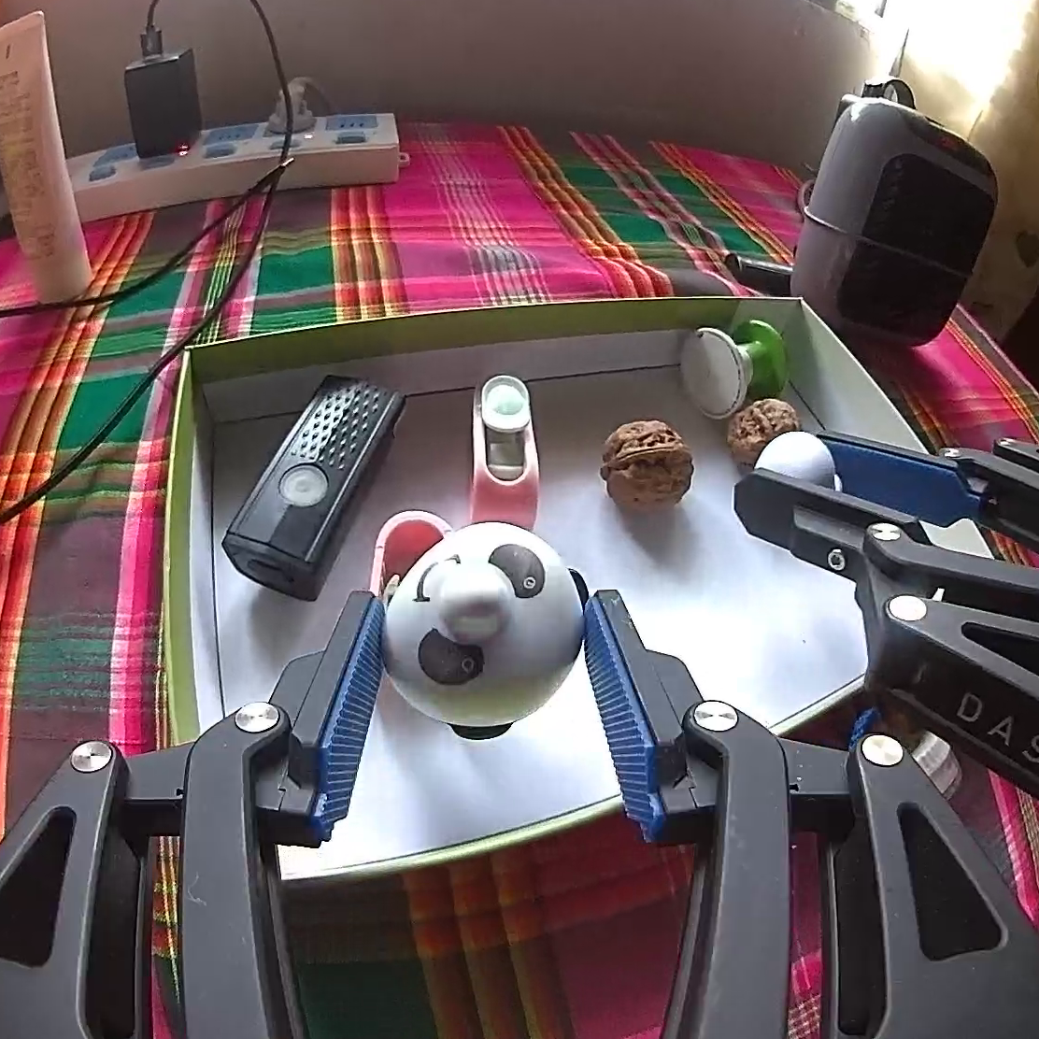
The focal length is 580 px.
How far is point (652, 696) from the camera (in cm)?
8.1
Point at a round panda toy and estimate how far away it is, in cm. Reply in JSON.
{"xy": [485, 616], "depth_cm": 10.7}
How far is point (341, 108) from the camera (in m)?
0.414
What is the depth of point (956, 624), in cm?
6.9
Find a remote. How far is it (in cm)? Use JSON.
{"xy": [283, 540], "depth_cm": 13.3}
